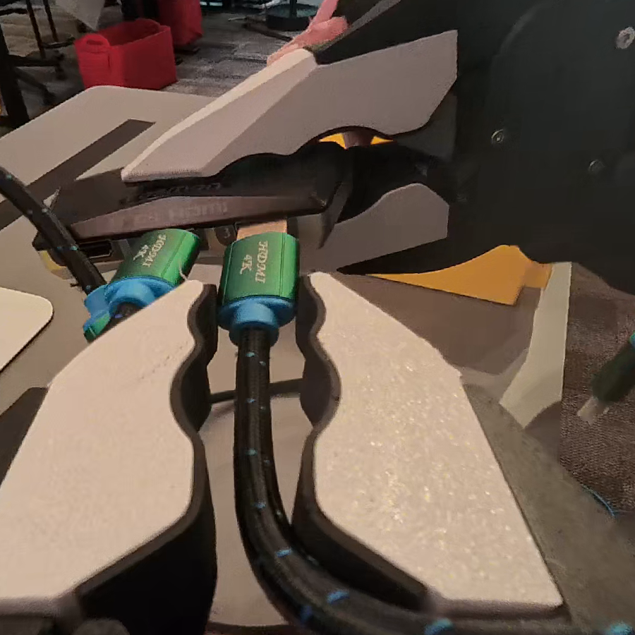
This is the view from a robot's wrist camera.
quick q: the spot at (353, 560) under 4 in from the cam? Return a boolean.

True

How far is the spot at (315, 352) from me, looking through this camera?

4 in.

Range to the spot at (90, 428)?

3 in.

What's the camera depth reading for the spot at (123, 449)?

3 in.

distance from camera to the spot at (33, 603)?

2 in.

Depth reading at the spot at (168, 386)?

4 in.

